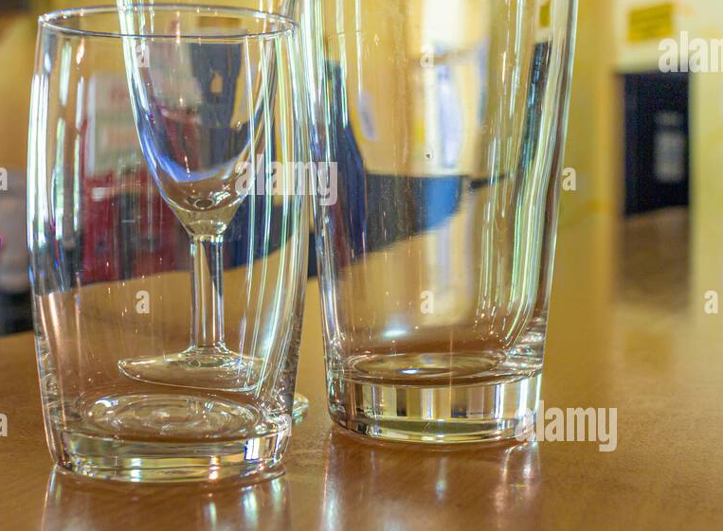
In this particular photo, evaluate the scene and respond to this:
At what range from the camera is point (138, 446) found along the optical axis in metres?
0.29

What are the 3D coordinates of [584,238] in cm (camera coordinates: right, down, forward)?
(31, -4, 158)

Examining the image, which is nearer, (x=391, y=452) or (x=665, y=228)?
(x=391, y=452)

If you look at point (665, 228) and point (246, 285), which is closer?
point (246, 285)

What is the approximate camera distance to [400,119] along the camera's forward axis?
328 mm

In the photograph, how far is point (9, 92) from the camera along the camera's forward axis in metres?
6.39

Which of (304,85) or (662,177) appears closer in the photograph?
(304,85)

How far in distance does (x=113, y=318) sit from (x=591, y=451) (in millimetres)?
151

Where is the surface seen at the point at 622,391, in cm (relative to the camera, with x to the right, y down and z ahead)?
(10, 5, 45)

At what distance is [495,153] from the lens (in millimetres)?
329

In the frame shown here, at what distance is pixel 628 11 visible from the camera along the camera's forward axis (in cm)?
594

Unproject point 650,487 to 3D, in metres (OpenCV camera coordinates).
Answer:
(0.08, 0.06, 0.31)

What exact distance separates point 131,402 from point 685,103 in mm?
6050

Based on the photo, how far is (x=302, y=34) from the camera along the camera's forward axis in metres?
0.34

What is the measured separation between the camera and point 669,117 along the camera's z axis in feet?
20.0

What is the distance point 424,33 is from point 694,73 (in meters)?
5.93

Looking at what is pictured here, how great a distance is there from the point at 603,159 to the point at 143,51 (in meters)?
6.08

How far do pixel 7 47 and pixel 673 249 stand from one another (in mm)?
5575

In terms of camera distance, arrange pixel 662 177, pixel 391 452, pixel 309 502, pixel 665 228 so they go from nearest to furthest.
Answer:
1. pixel 309 502
2. pixel 391 452
3. pixel 665 228
4. pixel 662 177

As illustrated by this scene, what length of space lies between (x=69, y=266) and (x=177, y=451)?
0.19ft

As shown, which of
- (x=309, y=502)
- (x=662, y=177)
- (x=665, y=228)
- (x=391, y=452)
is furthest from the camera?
(x=662, y=177)

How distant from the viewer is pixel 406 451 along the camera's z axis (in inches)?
13.2

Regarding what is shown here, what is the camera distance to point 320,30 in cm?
33
